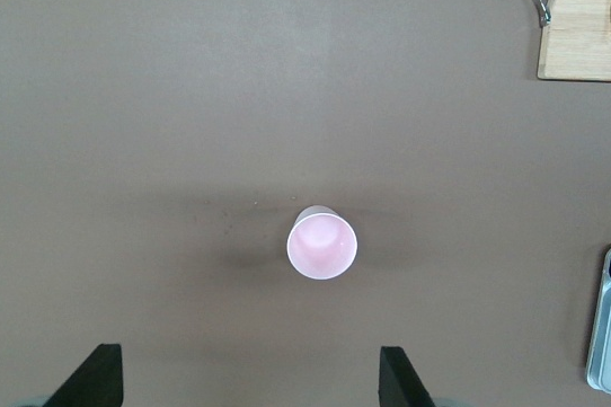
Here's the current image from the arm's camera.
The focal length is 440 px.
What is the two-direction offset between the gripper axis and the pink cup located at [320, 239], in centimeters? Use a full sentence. To line the gripper up with the pink cup located at [320, 239] in its own frame, it should move 6.0 cm to the right and 3.5 cm down.
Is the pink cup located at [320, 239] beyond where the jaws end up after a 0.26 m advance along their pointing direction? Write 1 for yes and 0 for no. 1
